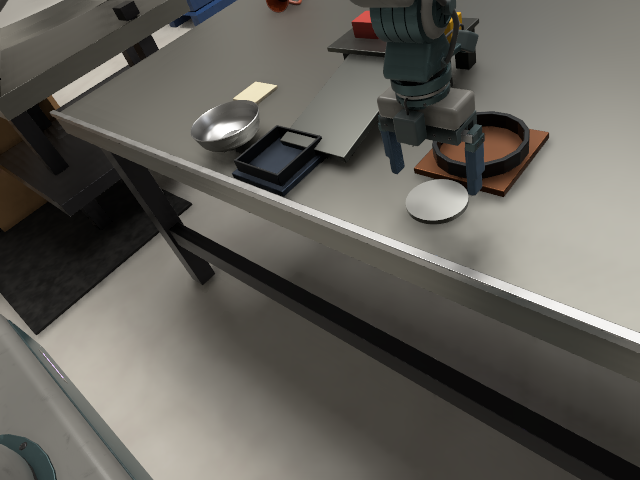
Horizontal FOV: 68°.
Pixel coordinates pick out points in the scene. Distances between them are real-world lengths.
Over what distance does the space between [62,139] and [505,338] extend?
2.191 meters

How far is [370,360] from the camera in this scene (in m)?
1.443

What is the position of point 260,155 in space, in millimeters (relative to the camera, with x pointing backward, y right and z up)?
(-910, -113, 161)

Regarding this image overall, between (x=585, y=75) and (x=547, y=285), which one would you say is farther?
(x=585, y=75)

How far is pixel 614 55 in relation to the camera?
33.28 inches

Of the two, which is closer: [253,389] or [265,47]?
[265,47]

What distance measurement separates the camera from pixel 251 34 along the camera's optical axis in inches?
56.19

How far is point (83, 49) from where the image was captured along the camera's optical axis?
5.976 ft

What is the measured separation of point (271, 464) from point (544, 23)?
1259mm

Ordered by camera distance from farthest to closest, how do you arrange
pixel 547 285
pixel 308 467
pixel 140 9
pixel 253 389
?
pixel 140 9 > pixel 253 389 > pixel 308 467 > pixel 547 285

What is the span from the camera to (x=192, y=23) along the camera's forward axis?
4354 millimetres

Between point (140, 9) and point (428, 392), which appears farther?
point (140, 9)

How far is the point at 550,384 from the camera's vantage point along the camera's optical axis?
1249 millimetres

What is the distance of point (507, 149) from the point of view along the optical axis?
2.388 ft

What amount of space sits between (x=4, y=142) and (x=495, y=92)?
2.490 meters

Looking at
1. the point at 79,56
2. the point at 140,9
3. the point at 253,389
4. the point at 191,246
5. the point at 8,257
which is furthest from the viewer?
the point at 8,257

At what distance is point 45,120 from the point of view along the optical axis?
2502 millimetres

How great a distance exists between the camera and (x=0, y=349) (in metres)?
0.413

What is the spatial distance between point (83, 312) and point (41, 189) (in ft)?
1.839

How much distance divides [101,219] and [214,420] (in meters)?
1.299

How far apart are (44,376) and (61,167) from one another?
1983mm

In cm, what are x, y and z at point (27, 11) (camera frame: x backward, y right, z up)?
(-152.8, -93.7, 73.2)

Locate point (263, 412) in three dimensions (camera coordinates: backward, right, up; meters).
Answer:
(-1.418, -0.168, -0.513)
